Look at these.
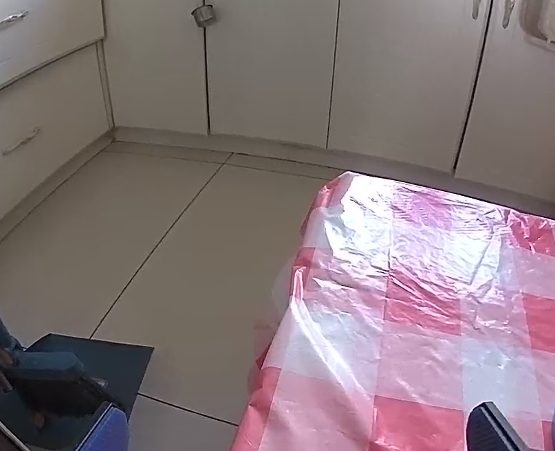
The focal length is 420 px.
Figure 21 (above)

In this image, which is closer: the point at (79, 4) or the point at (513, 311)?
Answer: the point at (513, 311)
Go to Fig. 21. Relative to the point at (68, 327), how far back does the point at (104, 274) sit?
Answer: 127 mm
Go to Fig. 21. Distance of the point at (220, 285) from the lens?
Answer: 886 mm
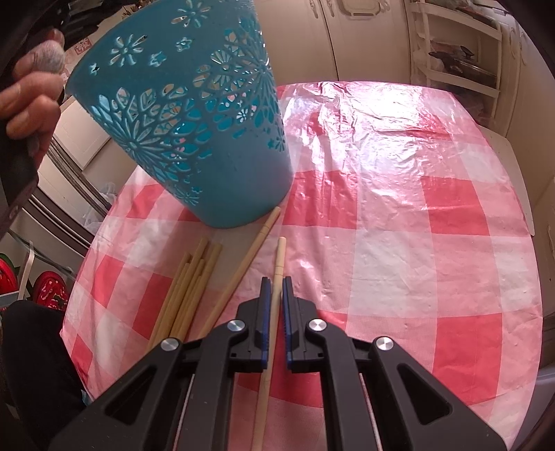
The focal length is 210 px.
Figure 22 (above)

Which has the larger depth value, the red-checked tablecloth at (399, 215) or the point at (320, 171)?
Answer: the point at (320, 171)
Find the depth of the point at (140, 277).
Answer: 168 mm
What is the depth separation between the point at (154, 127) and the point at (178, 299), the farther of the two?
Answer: 59 mm
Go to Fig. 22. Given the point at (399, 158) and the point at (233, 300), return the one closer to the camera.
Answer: the point at (233, 300)
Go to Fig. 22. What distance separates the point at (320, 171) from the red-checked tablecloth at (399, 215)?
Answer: 76 mm
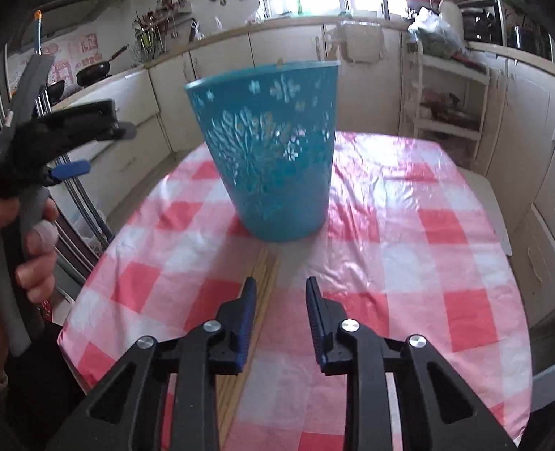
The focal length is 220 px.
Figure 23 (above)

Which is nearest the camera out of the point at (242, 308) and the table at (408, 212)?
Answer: the point at (242, 308)
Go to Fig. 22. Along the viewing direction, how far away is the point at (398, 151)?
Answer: 162 mm
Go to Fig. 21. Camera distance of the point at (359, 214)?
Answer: 347 mm
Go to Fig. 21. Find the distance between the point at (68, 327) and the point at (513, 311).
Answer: 807 mm
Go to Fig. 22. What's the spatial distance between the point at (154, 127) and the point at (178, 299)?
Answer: 118 mm
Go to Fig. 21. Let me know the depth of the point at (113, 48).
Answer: 1188 mm
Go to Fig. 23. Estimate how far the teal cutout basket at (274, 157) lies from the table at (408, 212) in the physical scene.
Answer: 172 mm
